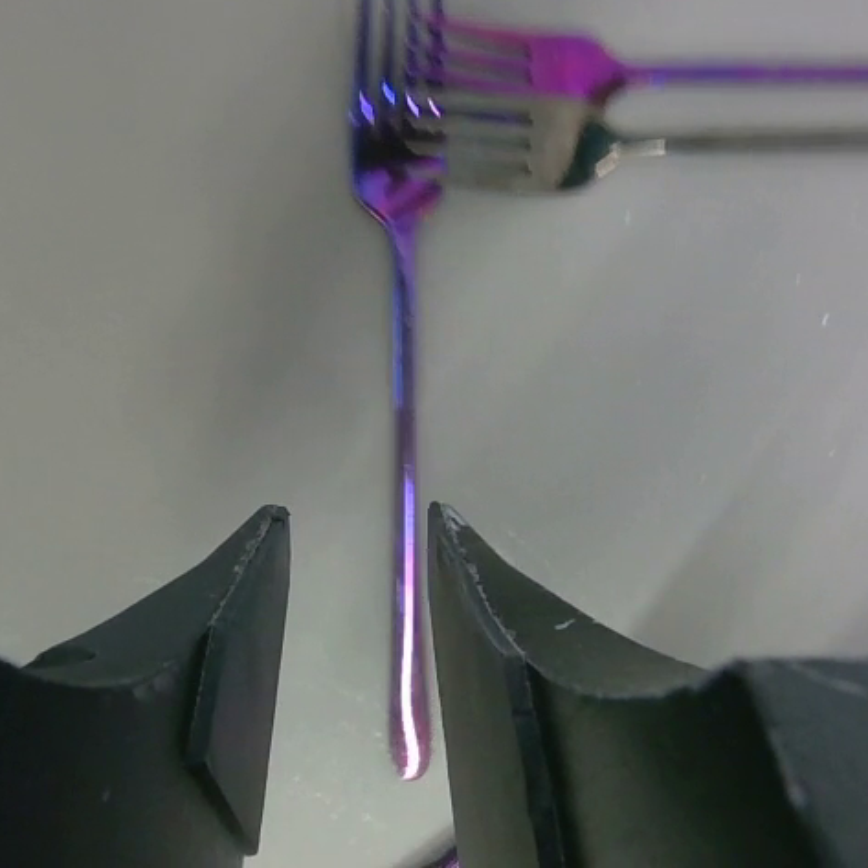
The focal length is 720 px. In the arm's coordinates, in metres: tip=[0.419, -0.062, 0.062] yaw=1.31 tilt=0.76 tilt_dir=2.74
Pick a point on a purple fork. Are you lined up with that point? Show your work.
Purple fork: at (490, 59)
Going straight down, the gripper lands at: (335, 479)
Error right in the picture ≈ 0.040 m
Error up in the picture ≈ 0.108 m
Picture right, in the arm's axes = (cos(yaw), sin(yaw)) = (cos(1.31), sin(1.31)) = (0.258, 0.966)
Picture up, in the arm's axes = (-sin(yaw), cos(yaw)) = (-0.966, 0.258)
Move = error right × picture right + error up × picture up = 0.040 × (0.258, 0.966) + 0.108 × (-0.966, 0.258) = (-0.094, 0.067) m
New position = tip + move = (0.419, -0.062) + (-0.094, 0.067) = (0.325, 0.005) m
Distance to move = √((-0.094)² + 0.067²) = 0.115 m
Lined up (within 0.02 m)? 0.115 ≥ 0.02, so no
